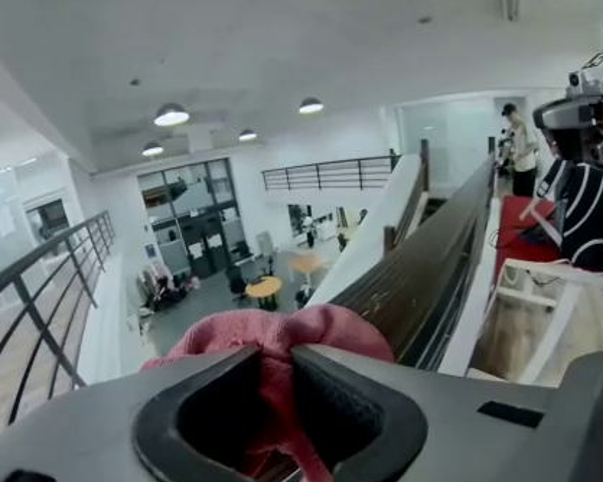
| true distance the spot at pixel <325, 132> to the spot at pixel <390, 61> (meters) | 3.03 |
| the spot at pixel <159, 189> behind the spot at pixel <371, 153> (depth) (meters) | 0.97 |
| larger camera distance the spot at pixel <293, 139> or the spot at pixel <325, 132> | spot at pixel <293, 139> |
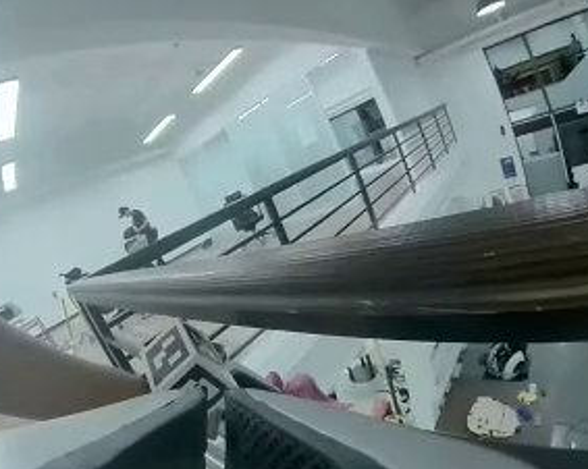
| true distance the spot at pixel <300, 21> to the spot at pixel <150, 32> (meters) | 1.58 |
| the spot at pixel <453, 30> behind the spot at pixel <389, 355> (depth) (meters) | 2.13 |
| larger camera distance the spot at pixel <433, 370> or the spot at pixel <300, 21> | spot at pixel <433, 370> |
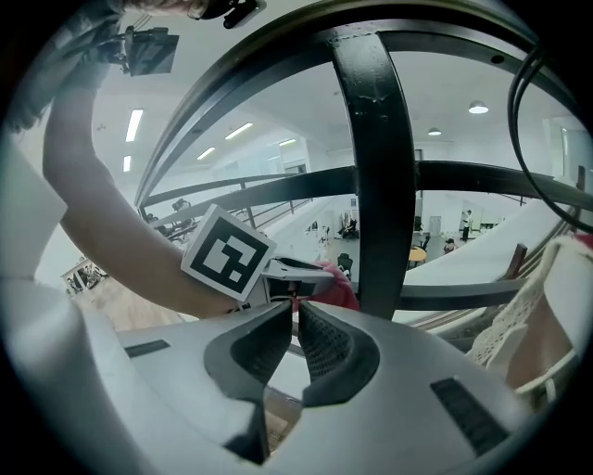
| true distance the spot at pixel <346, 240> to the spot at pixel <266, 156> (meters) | 5.98 |
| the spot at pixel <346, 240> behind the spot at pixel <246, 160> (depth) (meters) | 2.26 |
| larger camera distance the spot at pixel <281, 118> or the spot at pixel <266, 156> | spot at pixel <266, 156> |
